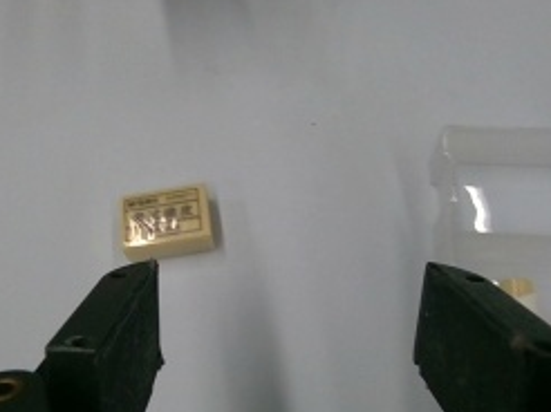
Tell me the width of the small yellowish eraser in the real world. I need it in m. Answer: I'd estimate 0.032 m.
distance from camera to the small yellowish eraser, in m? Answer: It's about 0.175 m away.
